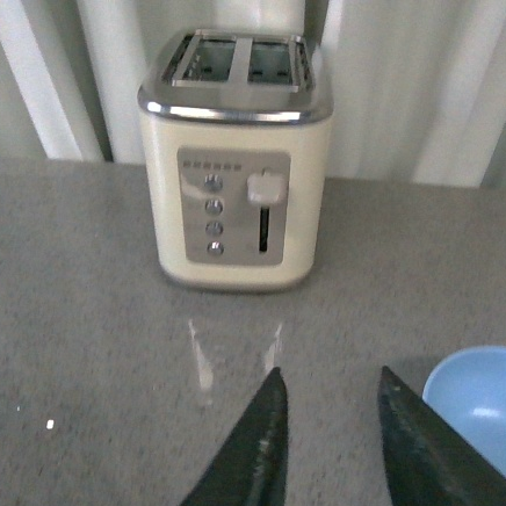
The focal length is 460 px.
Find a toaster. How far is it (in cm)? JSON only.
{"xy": [258, 151], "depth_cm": 36.8}
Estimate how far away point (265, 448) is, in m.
0.073
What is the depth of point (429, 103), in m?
0.591
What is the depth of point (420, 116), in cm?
60.1
